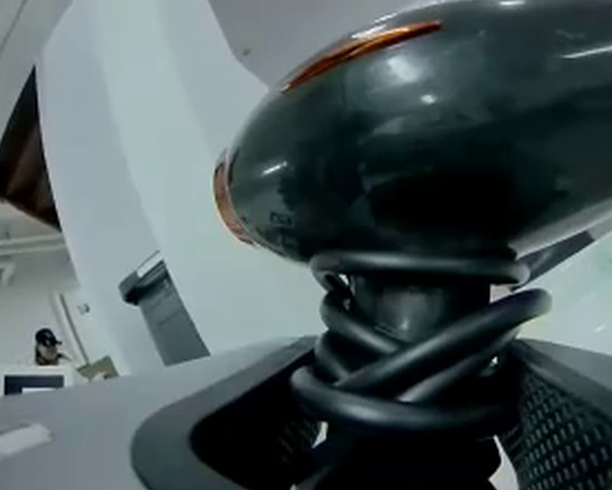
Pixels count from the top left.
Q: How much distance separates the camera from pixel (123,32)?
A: Approximately 70.2 centimetres.
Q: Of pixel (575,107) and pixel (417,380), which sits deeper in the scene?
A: Pixel (417,380).
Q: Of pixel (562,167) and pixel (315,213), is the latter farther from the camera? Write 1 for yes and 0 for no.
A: 1
